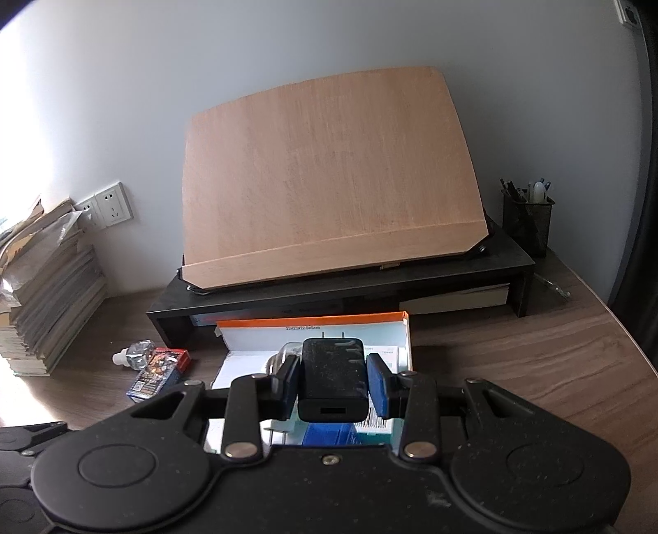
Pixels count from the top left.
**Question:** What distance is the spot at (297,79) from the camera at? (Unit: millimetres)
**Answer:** The distance from the camera to the spot at (297,79) is 383 millimetres.

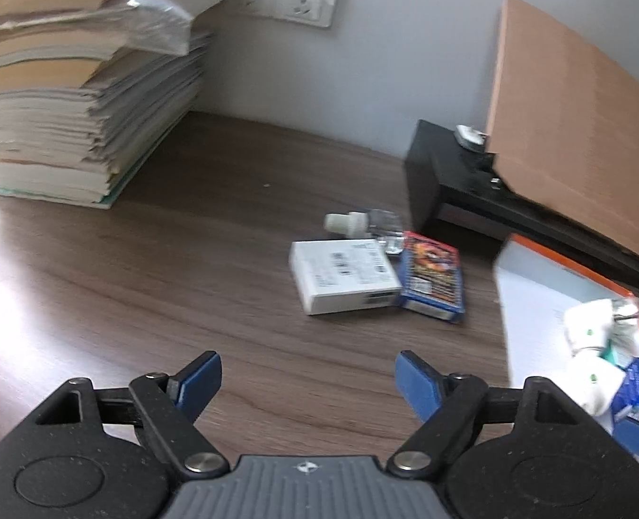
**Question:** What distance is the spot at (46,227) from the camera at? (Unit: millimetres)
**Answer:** The distance from the camera to the spot at (46,227) is 272 millimetres.

